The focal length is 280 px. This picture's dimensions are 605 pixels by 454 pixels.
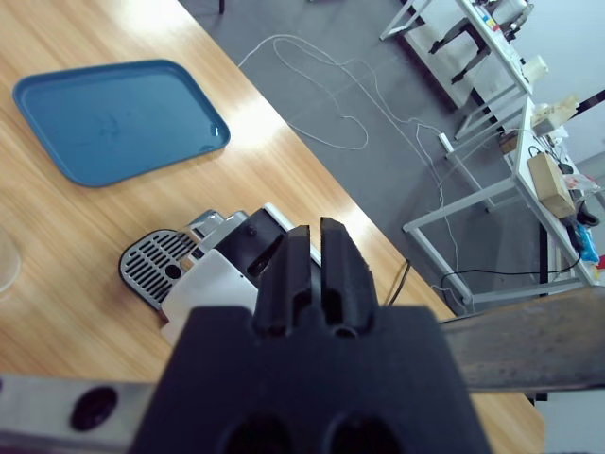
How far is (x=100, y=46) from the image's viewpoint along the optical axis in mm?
404

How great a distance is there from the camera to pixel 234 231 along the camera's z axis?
18.4cm

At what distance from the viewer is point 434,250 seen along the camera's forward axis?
1.947 meters

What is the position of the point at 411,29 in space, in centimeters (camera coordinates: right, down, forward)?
(113.0, -234.8, 310.0)

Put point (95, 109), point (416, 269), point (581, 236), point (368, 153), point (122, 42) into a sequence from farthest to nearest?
point (368, 153), point (416, 269), point (581, 236), point (122, 42), point (95, 109)

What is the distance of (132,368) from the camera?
0.300 m

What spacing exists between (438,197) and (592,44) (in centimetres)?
257.2

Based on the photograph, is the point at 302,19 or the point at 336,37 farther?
the point at 336,37

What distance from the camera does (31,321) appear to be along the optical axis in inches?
10.55

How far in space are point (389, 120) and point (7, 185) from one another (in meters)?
2.485

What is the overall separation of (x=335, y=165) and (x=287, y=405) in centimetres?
181.9

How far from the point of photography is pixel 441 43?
3014 millimetres

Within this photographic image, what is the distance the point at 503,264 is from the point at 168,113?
298.4cm

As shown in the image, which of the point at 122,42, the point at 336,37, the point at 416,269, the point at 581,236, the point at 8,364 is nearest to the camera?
the point at 8,364

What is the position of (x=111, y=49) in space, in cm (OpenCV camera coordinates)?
(-29.9, -28.7, 41.2)

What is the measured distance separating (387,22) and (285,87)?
218.5cm

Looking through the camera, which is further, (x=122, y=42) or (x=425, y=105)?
(x=425, y=105)

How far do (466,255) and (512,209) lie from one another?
1.471 m

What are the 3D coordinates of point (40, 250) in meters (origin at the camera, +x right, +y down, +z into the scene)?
(-0.286, 0.010, 0.291)

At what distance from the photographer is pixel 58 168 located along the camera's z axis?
325mm

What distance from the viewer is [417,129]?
2.584 m

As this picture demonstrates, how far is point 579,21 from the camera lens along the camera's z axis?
2.698m

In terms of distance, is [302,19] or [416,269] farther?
[302,19]
